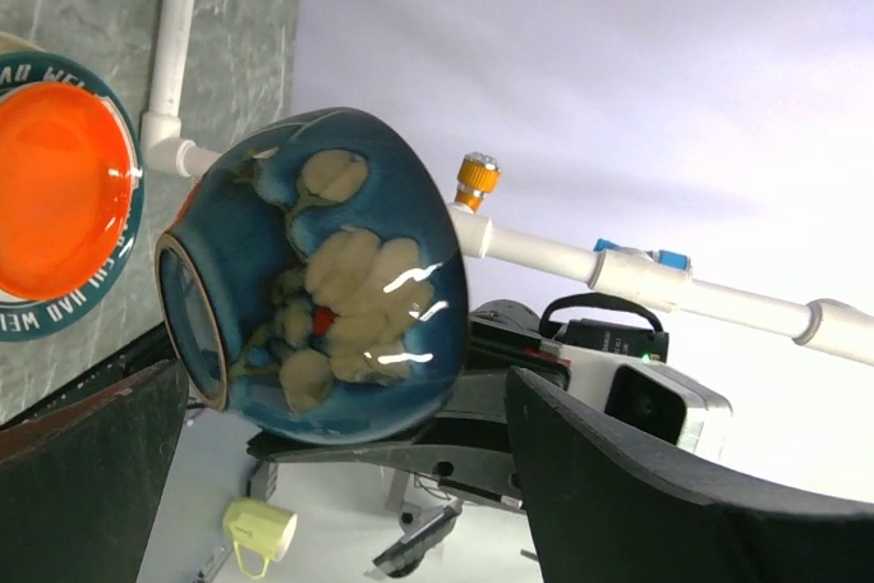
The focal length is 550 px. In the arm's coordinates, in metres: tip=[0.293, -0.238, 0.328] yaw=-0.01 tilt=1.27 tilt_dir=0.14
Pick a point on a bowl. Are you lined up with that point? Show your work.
Bowl: pixel (309, 256)
Going straight down, the gripper lands at: (279, 358)
Error right in the image ≈ 0.022 m
Error up in the image ≈ 0.021 m
Image right, in the arm's axes = (cos(yaw), sin(yaw)) = (cos(-0.01), sin(-0.01)) = (1.000, -0.010)
Image up, in the arm's axes = (-sin(yaw), cos(yaw)) = (0.010, 1.000)
Move = error right × image right + error up × image up = 0.022 × (1.000, -0.010) + 0.021 × (0.010, 1.000) = (0.022, 0.021) m
Goal = tip + move = (0.293, -0.238) + (0.022, 0.021) = (0.315, -0.217) m
Distance to move = √(0.022² + 0.021²) = 0.030 m
Lined up (within 0.02 m)? 0.030 ≥ 0.02, so no
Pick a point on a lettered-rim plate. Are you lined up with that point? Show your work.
Lettered-rim plate: pixel (23, 320)
Going straight down, the gripper lands at: (279, 358)
Error right in the image ≈ 0.106 m, ignoring height (the point only appears left of the landing spot because of the viewpoint)
Error up in the image ≈ -0.161 m, ignoring height (the point only appears above the landing spot because of the viewpoint)
Image right, in the arm's axes = (cos(yaw), sin(yaw)) = (cos(-0.01), sin(-0.01)) = (1.000, -0.010)
Image up, in the arm's axes = (-sin(yaw), cos(yaw)) = (0.010, 1.000)
Move = error right × image right + error up × image up = 0.106 × (1.000, -0.010) + (-0.161) × (0.010, 1.000) = (0.104, -0.162) m
Goal = tip + move = (0.293, -0.238) + (0.104, -0.162) = (0.397, -0.400) m
Distance to move = √(0.104² + (-0.162)²) = 0.193 m
Lined up (within 0.02 m)? 0.193 ≥ 0.02, so no
